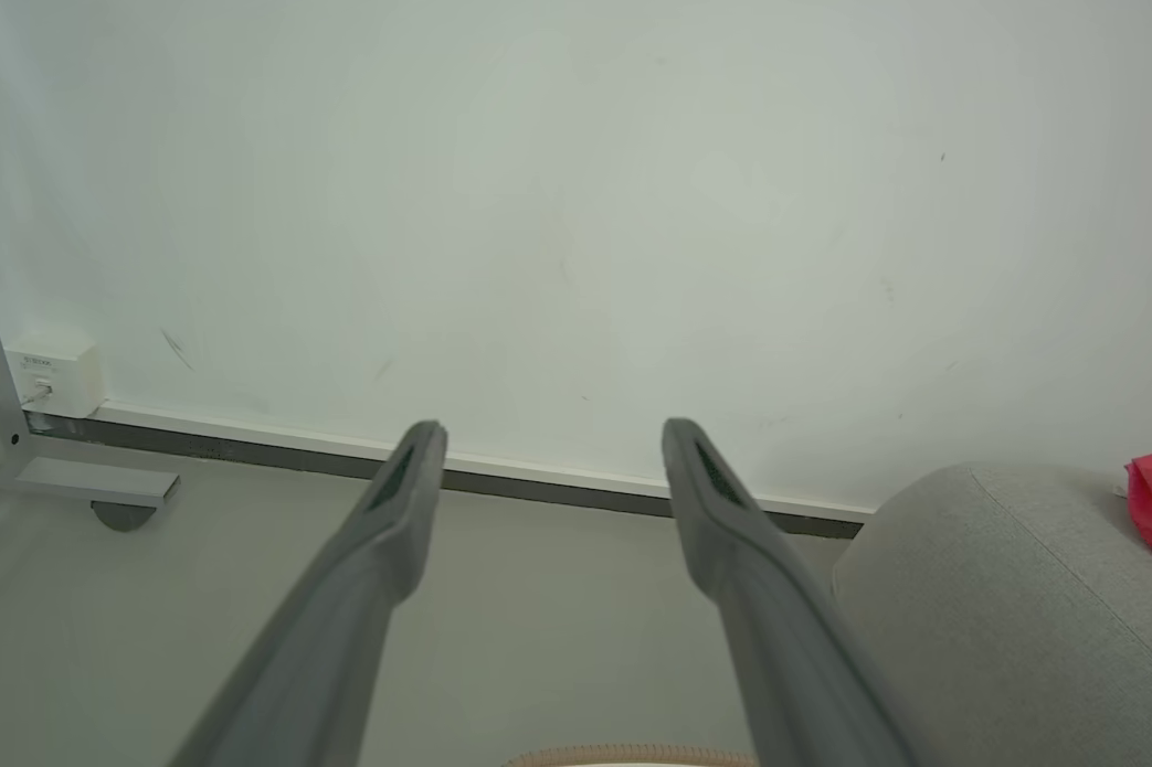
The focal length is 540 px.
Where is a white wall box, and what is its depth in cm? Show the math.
Position in the image: (53, 371)
Opposite edges: (45, 330), (67, 416)
Span in the image = sqrt((67 - 45)^2 + (416 - 330)^2) = 89 px
Real span ≈ 11.3 cm
Depth = focal length * real span / span in the image = 540 * 11.3 / 89 = 68.6 cm
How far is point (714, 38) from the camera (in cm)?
54.4
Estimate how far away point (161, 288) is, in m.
0.65
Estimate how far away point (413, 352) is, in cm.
71.0
